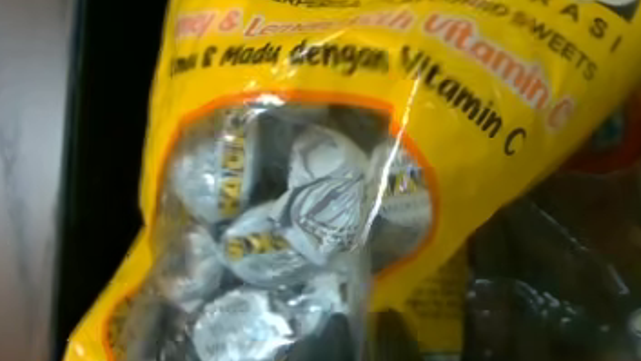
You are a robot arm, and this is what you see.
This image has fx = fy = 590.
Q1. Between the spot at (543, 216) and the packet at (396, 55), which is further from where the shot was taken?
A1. the spot at (543, 216)

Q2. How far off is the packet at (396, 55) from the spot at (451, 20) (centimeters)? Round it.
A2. about 1 centimeter

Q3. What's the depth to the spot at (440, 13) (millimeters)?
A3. about 96 millimeters

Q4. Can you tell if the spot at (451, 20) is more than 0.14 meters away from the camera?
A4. no

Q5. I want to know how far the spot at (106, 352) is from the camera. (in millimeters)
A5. about 106 millimeters

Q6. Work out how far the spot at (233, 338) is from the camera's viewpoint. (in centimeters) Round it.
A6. about 9 centimeters

